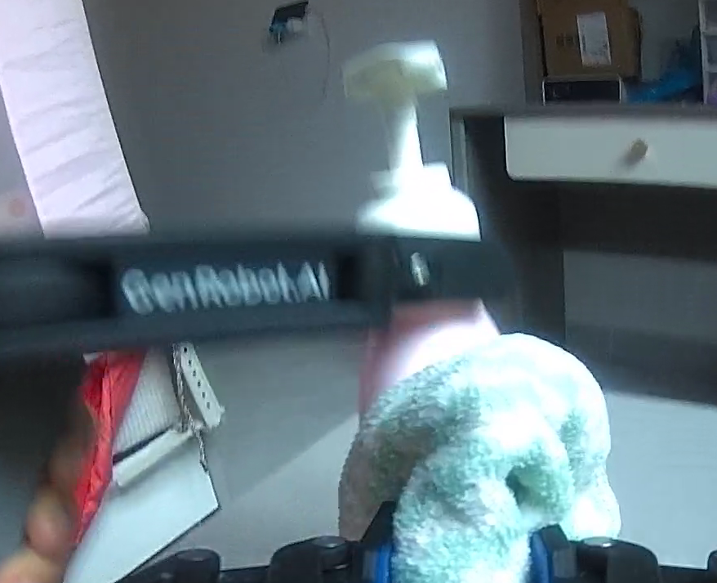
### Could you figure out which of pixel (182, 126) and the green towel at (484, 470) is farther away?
pixel (182, 126)

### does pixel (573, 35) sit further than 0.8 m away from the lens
yep

